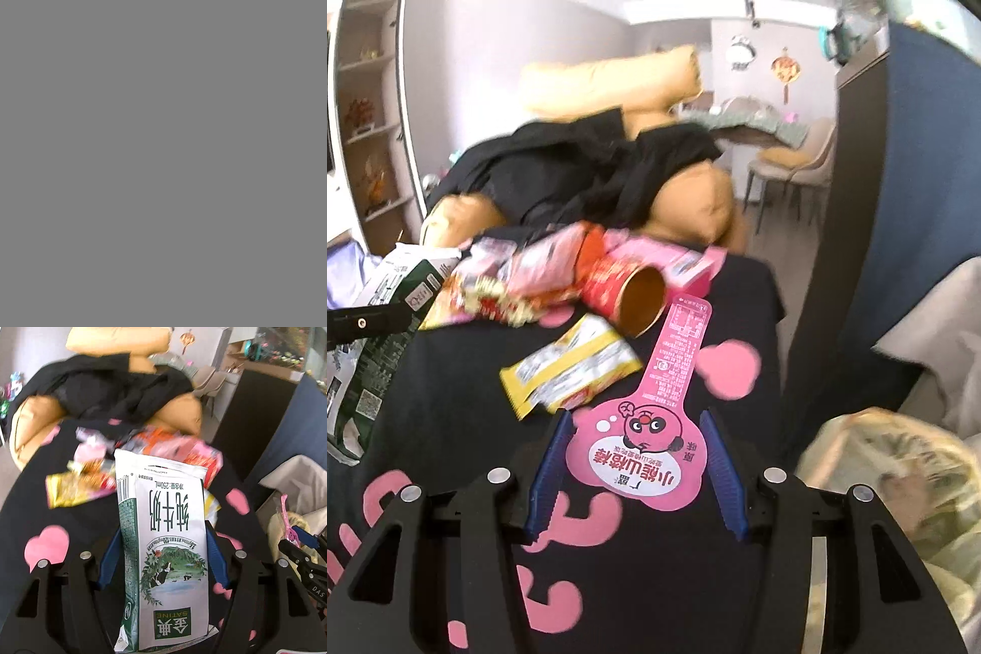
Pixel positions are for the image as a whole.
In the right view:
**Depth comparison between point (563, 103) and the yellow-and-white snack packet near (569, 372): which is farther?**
Point (563, 103) sits farther back.

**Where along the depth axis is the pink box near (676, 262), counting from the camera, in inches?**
It's 13.6 in away.

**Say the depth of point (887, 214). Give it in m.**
About 0.288 m.

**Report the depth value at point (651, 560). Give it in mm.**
152 mm, roughly.

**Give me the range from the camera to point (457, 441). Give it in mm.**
Looks like 204 mm.

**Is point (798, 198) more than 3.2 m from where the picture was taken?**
no

